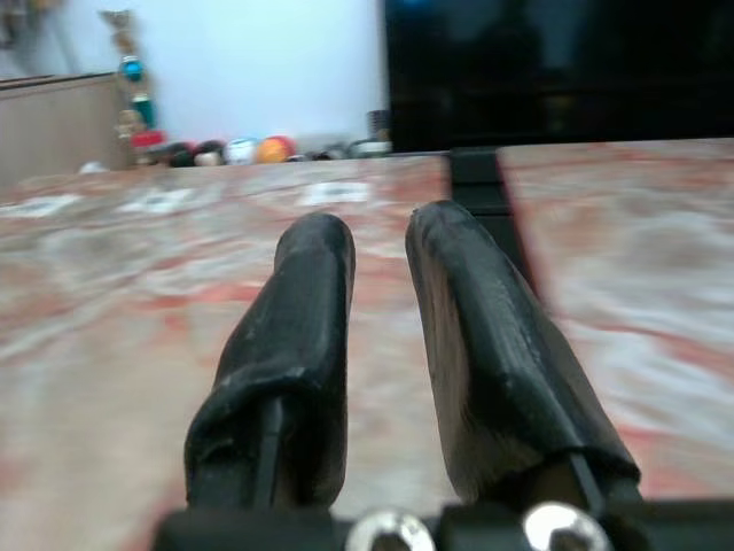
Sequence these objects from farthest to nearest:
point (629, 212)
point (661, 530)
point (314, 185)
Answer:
1. point (314, 185)
2. point (629, 212)
3. point (661, 530)

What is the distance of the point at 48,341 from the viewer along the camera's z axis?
0.390 m

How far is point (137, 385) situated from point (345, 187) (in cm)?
46.0

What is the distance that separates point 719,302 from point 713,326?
1.43 inches

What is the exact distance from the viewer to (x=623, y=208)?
515mm

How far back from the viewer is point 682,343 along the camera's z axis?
304mm

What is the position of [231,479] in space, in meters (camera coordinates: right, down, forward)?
(-0.019, 0.030, 0.066)

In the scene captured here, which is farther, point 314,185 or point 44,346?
point 314,185

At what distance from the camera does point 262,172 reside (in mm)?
857

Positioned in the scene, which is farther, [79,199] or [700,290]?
[79,199]

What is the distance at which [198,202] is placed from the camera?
71.3 cm

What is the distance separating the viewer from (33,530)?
0.234 m

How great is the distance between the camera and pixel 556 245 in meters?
0.448

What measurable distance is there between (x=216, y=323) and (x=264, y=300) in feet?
1.117

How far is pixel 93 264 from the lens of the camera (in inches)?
20.71

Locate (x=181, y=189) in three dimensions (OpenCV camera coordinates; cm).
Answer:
(-31.1, -13.4, 79.1)

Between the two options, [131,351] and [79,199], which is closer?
[131,351]

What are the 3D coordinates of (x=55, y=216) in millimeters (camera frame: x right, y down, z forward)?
(-477, -81, 716)

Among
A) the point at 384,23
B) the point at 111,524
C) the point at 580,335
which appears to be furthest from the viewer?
the point at 384,23

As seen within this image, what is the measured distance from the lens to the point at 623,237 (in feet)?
1.474

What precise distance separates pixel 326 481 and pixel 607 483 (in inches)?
1.70

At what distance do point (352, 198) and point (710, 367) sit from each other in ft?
1.565

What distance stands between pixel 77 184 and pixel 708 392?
1008mm
